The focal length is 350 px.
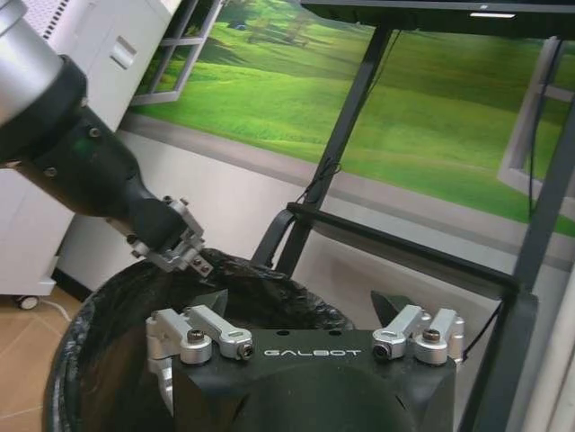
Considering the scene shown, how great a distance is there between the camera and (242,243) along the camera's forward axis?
44.57 inches

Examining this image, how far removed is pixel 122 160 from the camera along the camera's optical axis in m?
0.198

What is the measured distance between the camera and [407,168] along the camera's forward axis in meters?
0.997

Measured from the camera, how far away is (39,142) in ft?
0.540

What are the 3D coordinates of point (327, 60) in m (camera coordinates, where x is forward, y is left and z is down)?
(1.182, -0.152, -0.538)

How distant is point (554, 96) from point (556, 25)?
228mm

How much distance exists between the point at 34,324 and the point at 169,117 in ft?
2.760

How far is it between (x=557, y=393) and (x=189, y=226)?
78.8 centimetres

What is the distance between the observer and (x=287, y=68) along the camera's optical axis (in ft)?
4.041

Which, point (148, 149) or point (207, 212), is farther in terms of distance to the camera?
point (148, 149)

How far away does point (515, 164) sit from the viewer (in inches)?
35.38

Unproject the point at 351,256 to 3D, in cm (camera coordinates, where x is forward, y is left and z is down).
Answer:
(99.5, -19.5, 10.4)

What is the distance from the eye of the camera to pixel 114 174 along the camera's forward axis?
0.194 meters

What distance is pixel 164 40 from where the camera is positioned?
1.477m

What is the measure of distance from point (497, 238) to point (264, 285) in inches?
31.42

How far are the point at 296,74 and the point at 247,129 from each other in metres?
0.253

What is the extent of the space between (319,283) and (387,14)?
2.413 ft

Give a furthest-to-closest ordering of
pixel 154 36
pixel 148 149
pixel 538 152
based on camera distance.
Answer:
pixel 148 149
pixel 154 36
pixel 538 152

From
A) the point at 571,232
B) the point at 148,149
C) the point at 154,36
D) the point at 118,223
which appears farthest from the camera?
the point at 148,149

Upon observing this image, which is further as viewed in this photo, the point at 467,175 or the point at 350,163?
the point at 350,163

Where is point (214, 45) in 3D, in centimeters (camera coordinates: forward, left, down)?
(139.1, 27.1, -69.5)

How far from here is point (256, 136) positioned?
1.211 m

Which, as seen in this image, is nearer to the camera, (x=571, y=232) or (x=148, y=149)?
(x=571, y=232)
